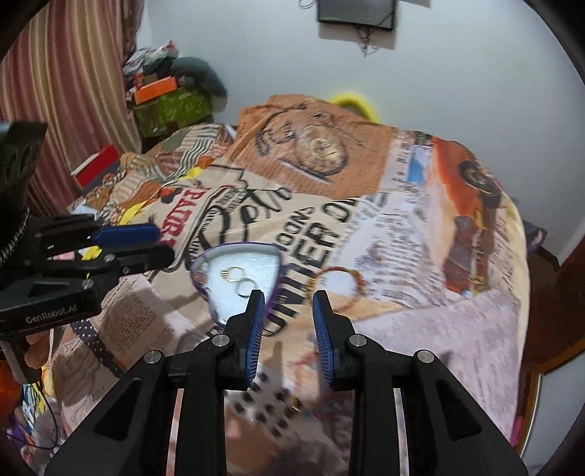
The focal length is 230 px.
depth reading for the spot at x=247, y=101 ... 1.352 m
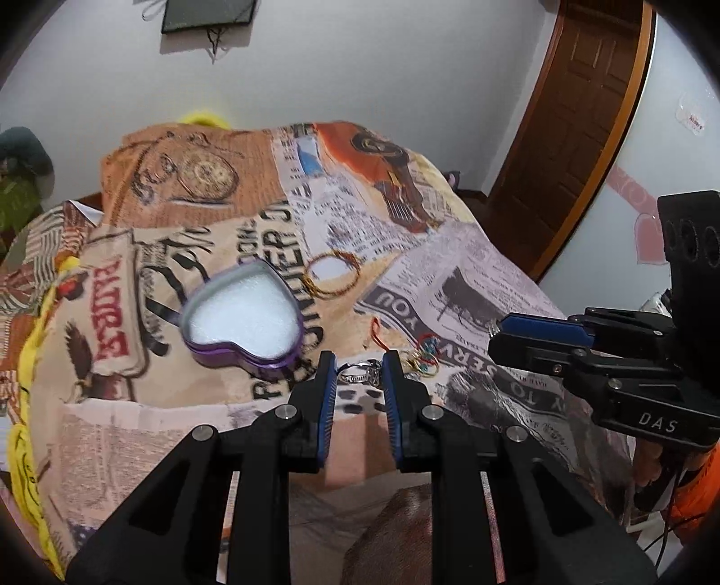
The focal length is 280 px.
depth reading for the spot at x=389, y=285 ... 0.251 m
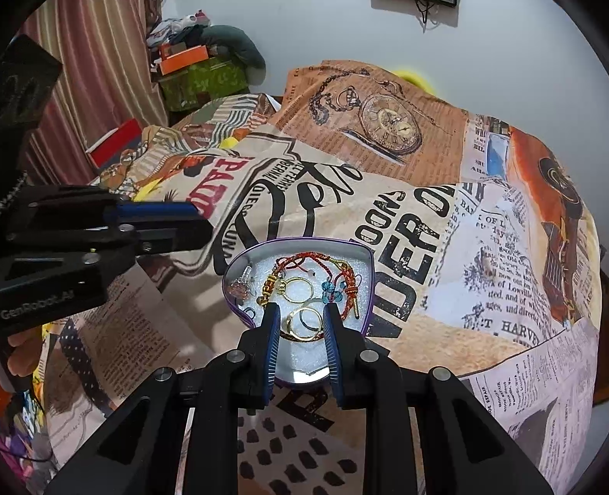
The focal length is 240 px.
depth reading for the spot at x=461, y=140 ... 0.404 m
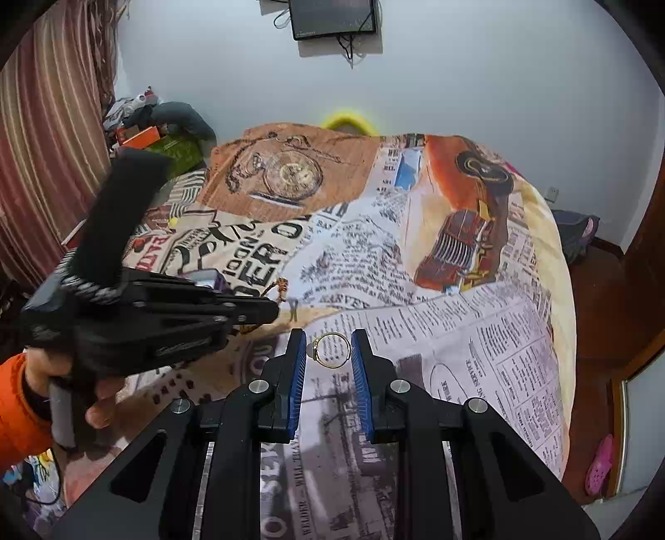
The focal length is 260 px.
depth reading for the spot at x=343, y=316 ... 0.211 m
